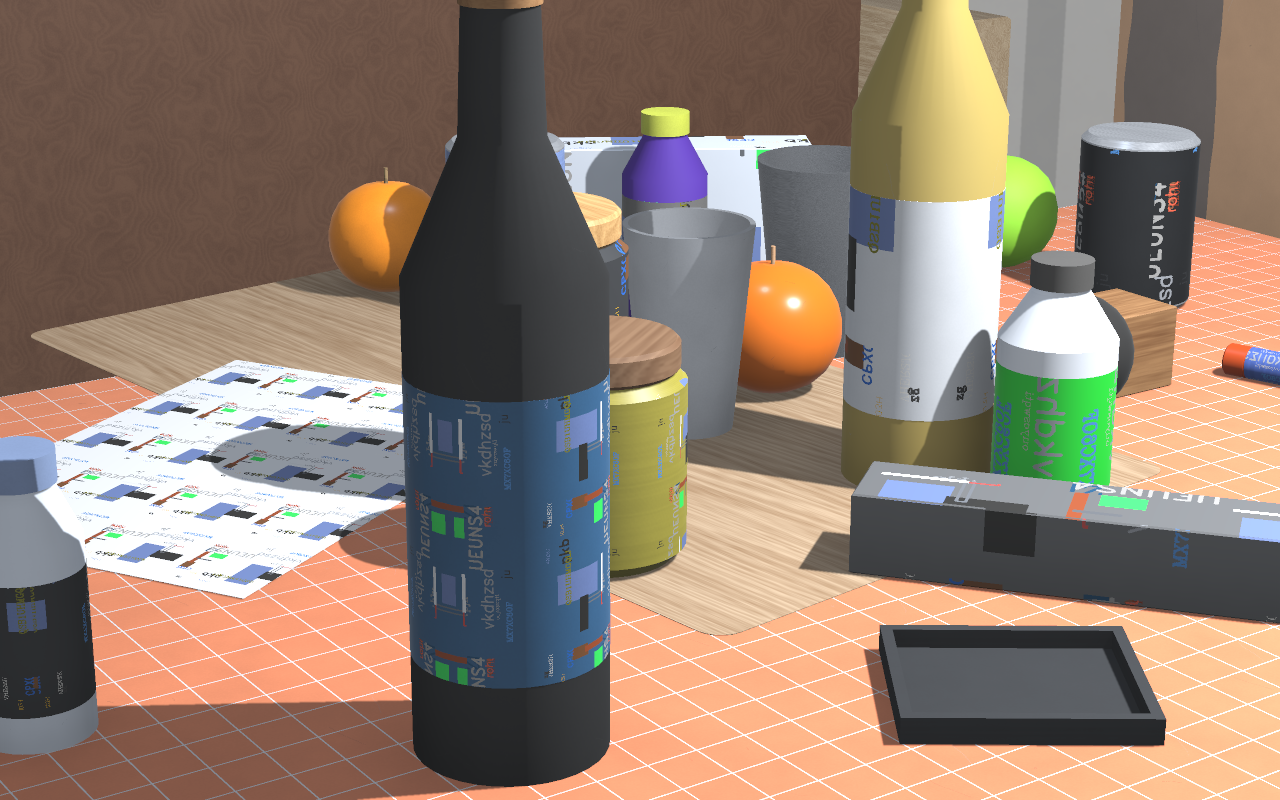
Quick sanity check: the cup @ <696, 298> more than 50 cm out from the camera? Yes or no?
yes
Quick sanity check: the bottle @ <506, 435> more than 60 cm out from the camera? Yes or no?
yes
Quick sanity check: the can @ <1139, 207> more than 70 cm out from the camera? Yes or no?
yes
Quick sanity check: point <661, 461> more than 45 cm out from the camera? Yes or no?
yes
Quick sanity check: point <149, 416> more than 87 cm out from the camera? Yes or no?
yes
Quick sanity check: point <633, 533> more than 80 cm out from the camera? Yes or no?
yes
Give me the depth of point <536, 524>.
Maybe 82.9 cm.
